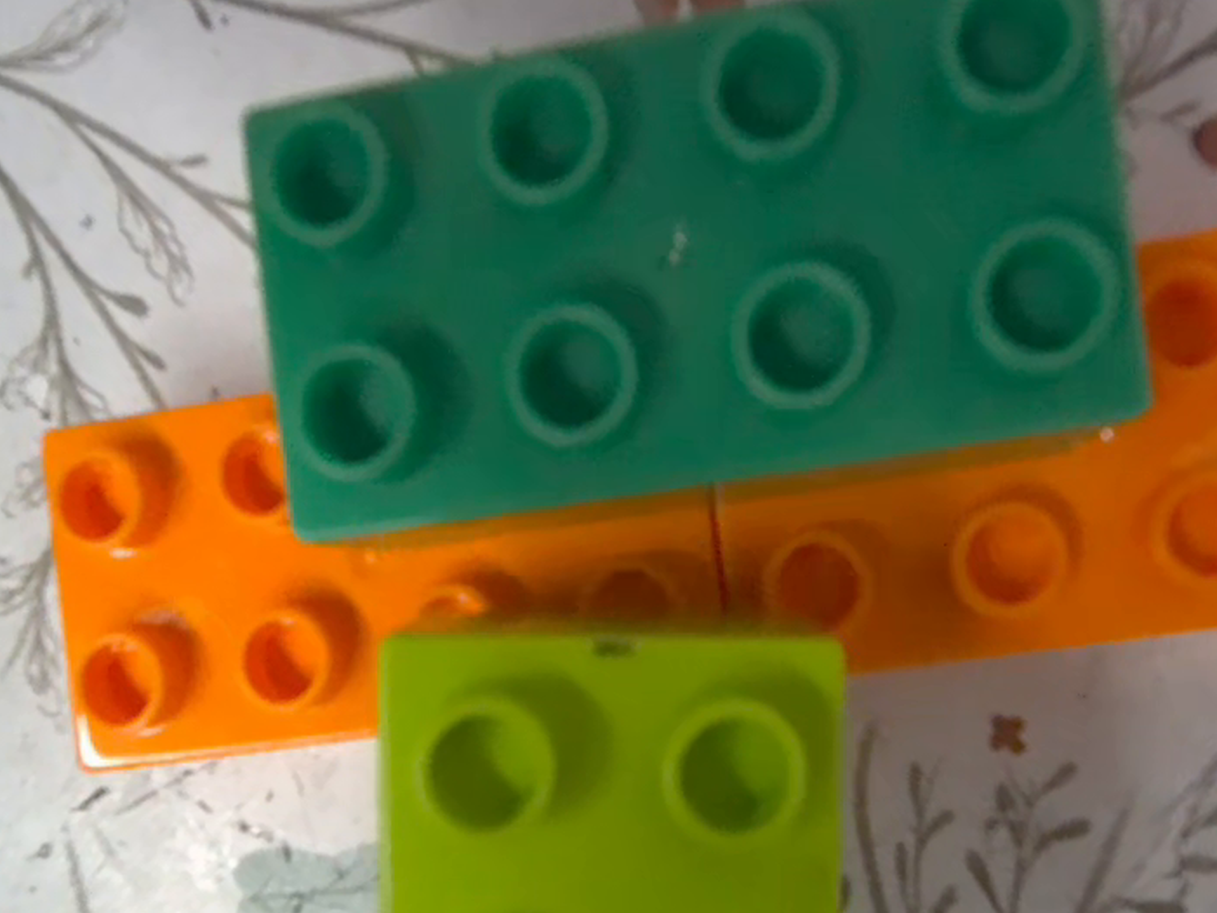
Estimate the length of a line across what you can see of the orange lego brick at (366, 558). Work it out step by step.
Actual size ≈ 6.5 cm
Edges: (59, 600), (709, 513)
Apparent size = √((709 - 59)² + (600 - 513)²) = 656 px
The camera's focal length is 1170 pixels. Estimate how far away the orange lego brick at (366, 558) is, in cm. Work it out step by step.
Depth = focal length × actual size / apparent size = 1170 × 6.5 / 656 = 11.6 cm
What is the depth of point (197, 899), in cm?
13.3
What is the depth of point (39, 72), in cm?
13.3
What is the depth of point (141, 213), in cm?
13.2
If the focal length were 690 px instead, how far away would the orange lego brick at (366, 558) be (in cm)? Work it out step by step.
Depth = focal length × actual size / apparent size = 690 × 6.5 / 656 = 6.8 cm
